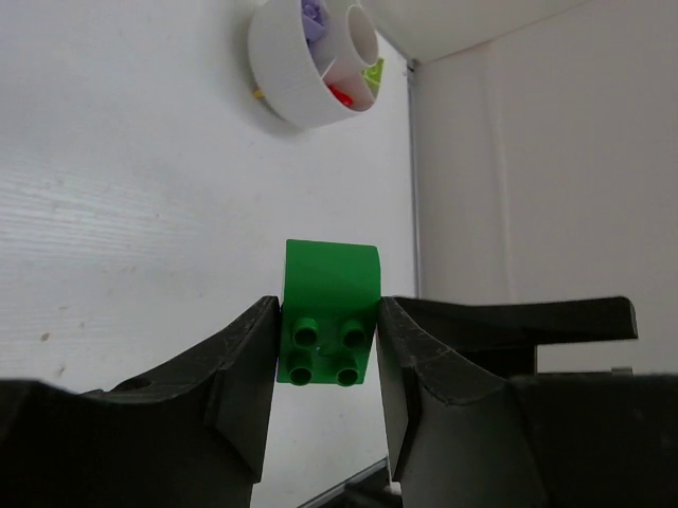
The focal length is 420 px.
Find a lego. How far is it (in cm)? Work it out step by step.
Pixel: (333, 279)
Edge pixels: (325, 383), (335, 243)
Span in the image = √((335 − 325)² + (383 − 243)²) = 140 px
Actual span ≈ 4.8 cm
Depth = focal length × actual span ÷ span in the image = 420 × 4.8 ÷ 140 = 14.4 cm
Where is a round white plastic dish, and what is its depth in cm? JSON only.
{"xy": [288, 76], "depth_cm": 42.1}
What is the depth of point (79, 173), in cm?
31.1
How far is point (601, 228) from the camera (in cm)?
65.4
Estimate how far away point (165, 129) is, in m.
0.372
